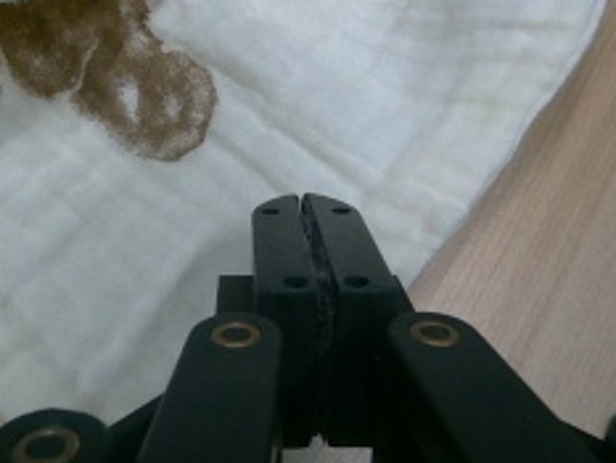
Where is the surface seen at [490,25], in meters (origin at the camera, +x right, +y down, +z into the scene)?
(0.042, -0.048, 0.139)

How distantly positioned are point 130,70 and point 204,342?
0.237 feet

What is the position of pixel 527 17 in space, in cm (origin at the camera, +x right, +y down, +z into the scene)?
(5.0, -4.9, 13.9)

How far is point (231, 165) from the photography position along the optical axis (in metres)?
0.118

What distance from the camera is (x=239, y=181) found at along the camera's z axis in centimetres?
11.7

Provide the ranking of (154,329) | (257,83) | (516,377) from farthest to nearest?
(257,83), (154,329), (516,377)

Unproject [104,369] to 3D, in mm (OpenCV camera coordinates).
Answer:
(-36, 25, 99)

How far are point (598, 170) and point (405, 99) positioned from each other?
0.048m

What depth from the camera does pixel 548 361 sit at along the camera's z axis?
11.9 cm

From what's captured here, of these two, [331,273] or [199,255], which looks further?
[199,255]

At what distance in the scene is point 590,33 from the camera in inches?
5.58

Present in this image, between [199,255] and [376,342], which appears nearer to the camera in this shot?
[376,342]

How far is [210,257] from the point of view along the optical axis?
110mm

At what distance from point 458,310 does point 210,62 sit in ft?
0.243

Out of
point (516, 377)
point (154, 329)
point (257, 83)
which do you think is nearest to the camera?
point (516, 377)

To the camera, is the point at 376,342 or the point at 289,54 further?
the point at 289,54

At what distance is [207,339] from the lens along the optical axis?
7.2 centimetres

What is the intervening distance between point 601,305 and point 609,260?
0.011 meters

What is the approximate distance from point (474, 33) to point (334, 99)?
0.126 ft

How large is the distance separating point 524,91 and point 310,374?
89 mm

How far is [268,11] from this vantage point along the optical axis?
13.3 cm

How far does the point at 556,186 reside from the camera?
0.134 metres

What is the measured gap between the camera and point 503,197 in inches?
5.11
